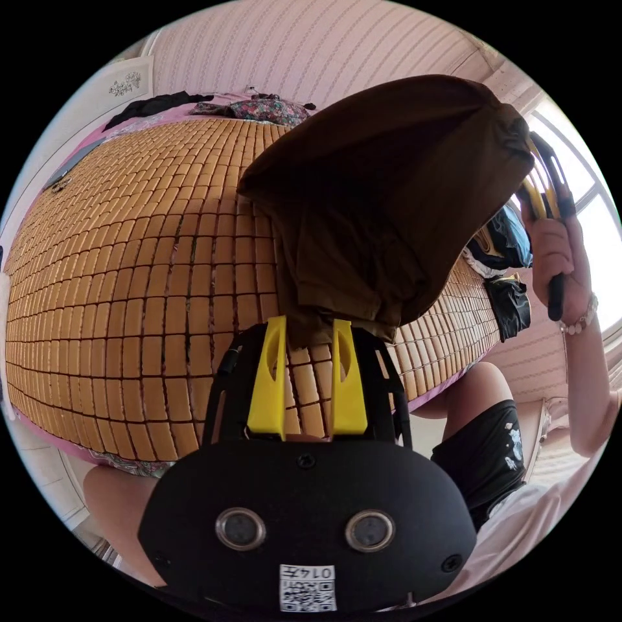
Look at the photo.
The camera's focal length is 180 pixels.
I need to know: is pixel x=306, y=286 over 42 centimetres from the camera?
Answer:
No
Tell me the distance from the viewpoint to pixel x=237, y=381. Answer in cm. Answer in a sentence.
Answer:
The z-distance from the camera to pixel x=237, y=381 is 7.6 centimetres.
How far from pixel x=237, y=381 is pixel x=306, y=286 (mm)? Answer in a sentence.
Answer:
Pixel x=306, y=286 and pixel x=237, y=381 are 132 millimetres apart.
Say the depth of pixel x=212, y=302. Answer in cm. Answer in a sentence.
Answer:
Pixel x=212, y=302 appears at a camera distance of 16.3 centimetres.
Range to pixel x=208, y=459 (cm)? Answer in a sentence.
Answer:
The depth of pixel x=208, y=459 is 4.2 centimetres.
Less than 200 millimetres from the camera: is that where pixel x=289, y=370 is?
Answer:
Yes
